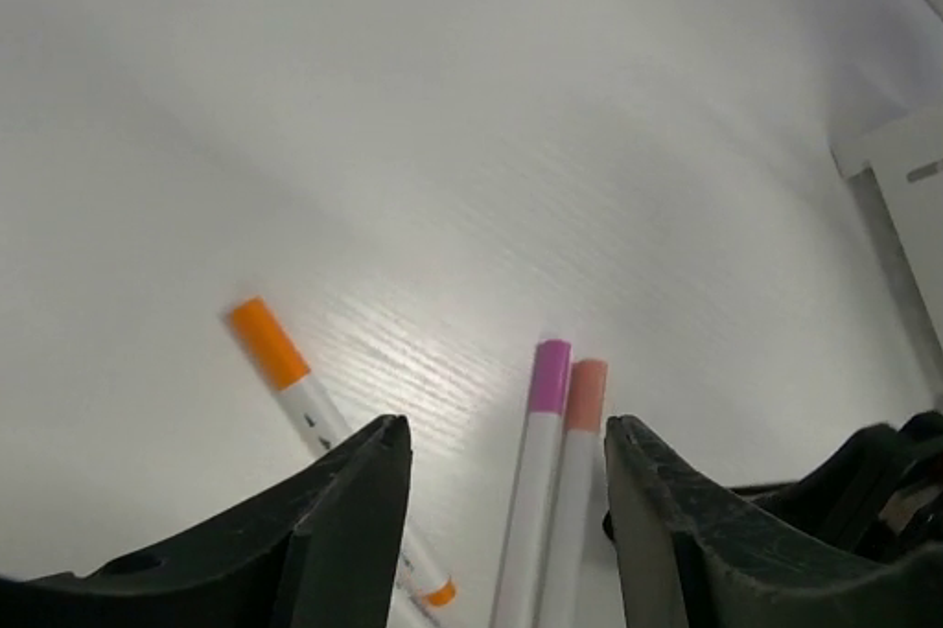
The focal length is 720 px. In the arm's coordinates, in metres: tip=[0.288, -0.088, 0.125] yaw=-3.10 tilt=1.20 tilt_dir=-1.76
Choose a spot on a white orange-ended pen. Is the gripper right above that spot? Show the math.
White orange-ended pen: at (304, 402)
Where the gripper would land: (344, 469)
Error right in the image ~ -0.016 m
Error up in the image ~ 0.021 m
Image right, in the arm's axes = (cos(yaw), sin(yaw)) = (cos(-3.10), sin(-3.10)) = (-0.999, -0.042)
Image up, in the arm's axes = (-sin(yaw), cos(yaw)) = (0.042, -0.999)
Move = error right * image right + error up * image up = -0.016 * (-0.999, -0.042) + 0.021 * (0.042, -0.999) = (0.017, -0.020) m
New position = tip + move = (0.288, -0.088) + (0.017, -0.020) = (0.305, -0.108) m
Distance to move = sqrt(0.017**2 + (-0.020)**2) = 0.026 m
Lined up (within 0.02 m)? 0.026 >= 0.02, so no
